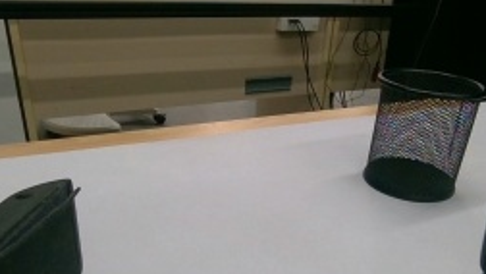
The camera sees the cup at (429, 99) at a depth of 32.7cm.
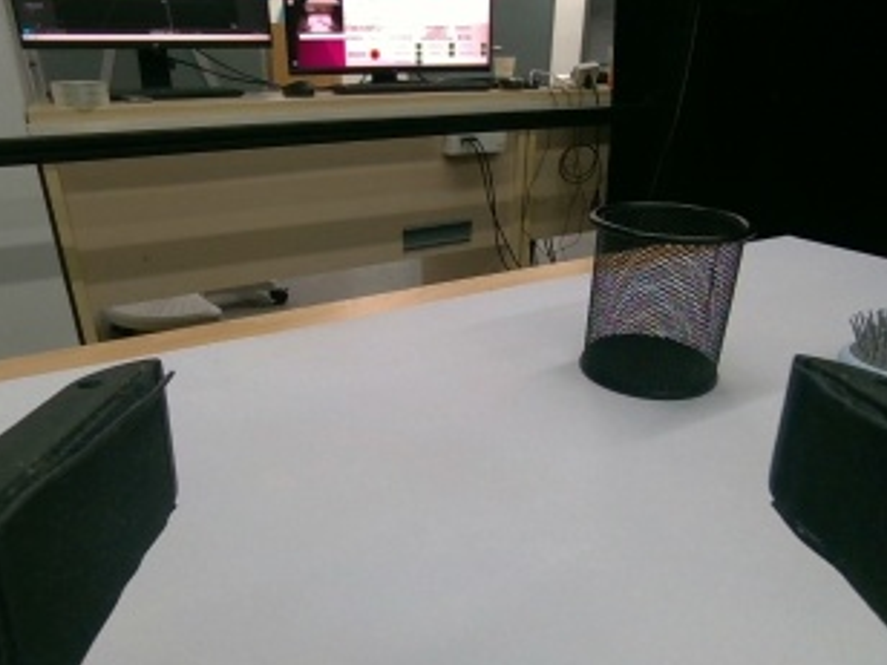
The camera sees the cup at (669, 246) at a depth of 32.5cm.
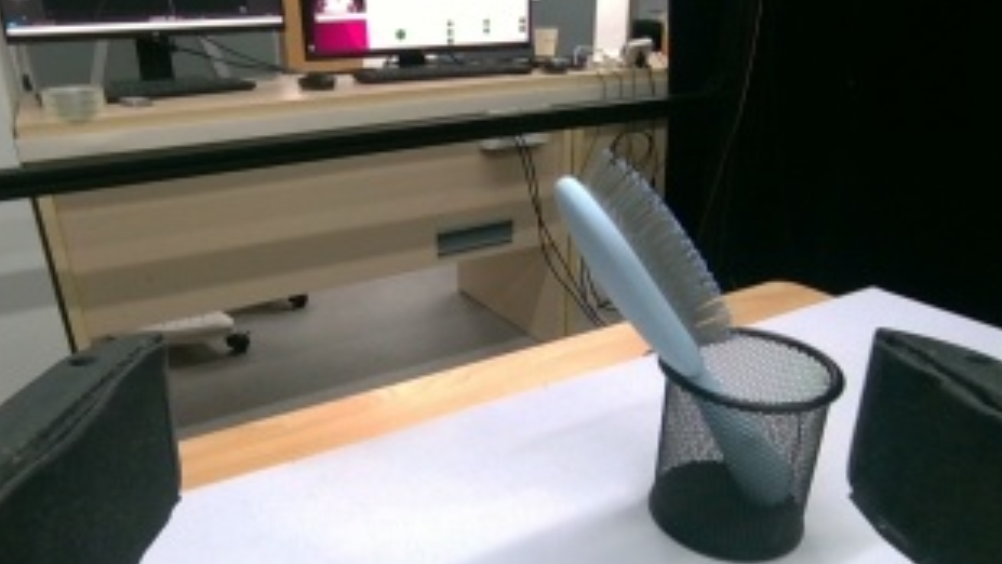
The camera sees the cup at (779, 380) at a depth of 38.6cm.
